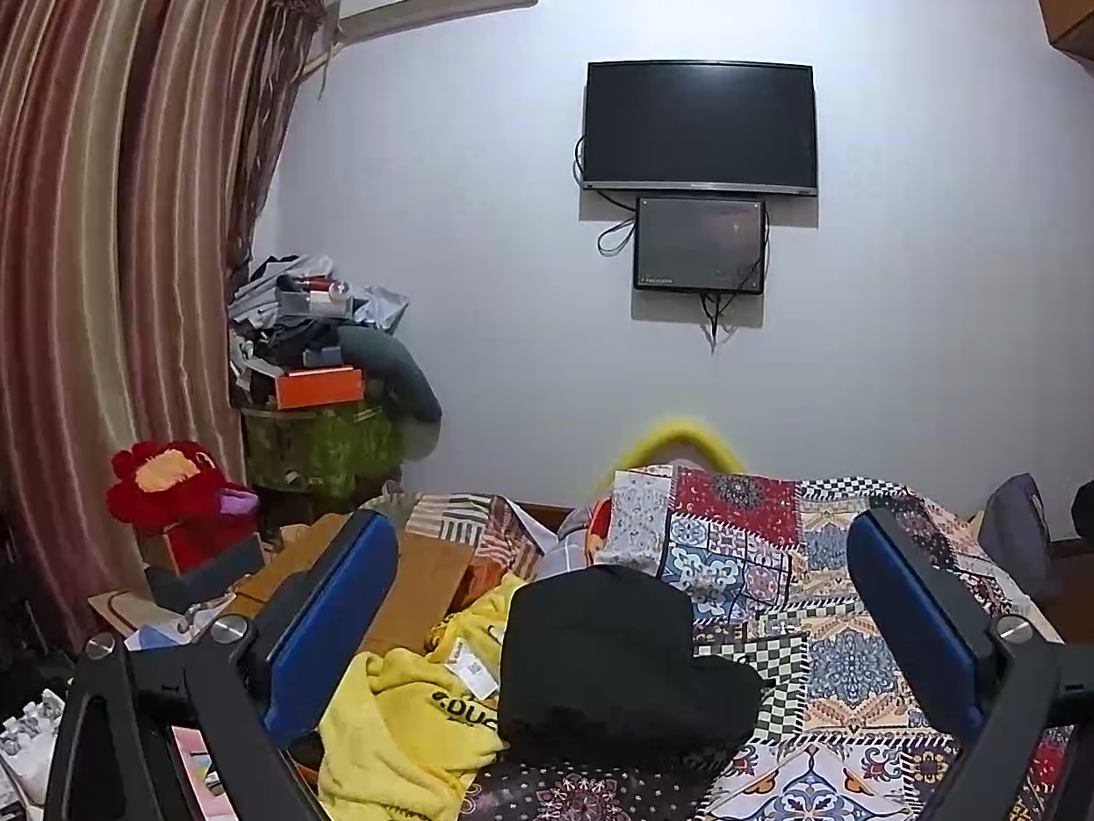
Query: What's the depth of the black garment near <622, 666> in this frame? Use inches.
Result: 19.1 inches
Query: check: width of the smaller screen < 30 inches? (yes/no)
Result: yes
Query: Tell me the distance from the viewpoint to the yellow garment near <394, 745>. Use inches.
Result: 15.3 inches
Query: From this vantage point, how far off is the smaller screen? Use inches.
Result: 62.0 inches
Query: What's the depth to the red plush toy? Use inches.
Result: 28.9 inches
Query: Please identify which of the black television and the patchwork bedspread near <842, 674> is nearest the camera.
Result: the patchwork bedspread
